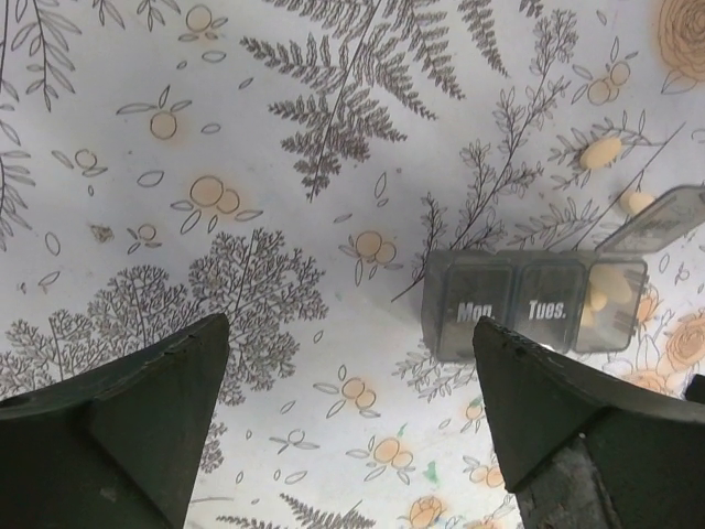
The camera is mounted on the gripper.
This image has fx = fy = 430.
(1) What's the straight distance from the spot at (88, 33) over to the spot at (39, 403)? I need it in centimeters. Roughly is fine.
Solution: ~11 centimeters
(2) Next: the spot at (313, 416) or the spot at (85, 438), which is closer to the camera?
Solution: The spot at (85, 438)
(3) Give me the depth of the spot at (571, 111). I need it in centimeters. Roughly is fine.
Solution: ~16 centimeters
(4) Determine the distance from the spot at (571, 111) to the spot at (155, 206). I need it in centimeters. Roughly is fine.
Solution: ~16 centimeters
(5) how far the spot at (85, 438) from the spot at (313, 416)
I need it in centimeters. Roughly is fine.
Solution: ~12 centimeters
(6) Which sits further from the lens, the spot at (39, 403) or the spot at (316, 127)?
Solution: The spot at (316, 127)
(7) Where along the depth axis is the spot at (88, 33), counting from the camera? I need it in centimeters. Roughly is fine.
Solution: ~13 centimeters
